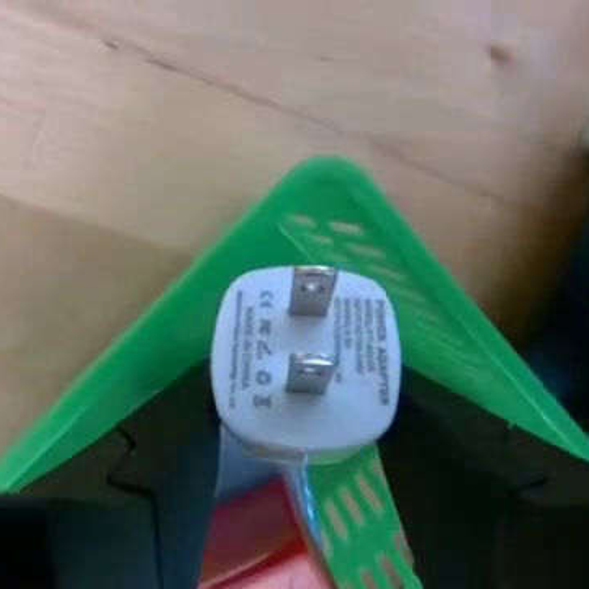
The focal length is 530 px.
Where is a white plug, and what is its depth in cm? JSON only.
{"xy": [303, 368], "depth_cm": 8.1}
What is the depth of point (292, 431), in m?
0.082
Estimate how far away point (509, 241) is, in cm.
17.0
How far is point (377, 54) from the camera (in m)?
0.145
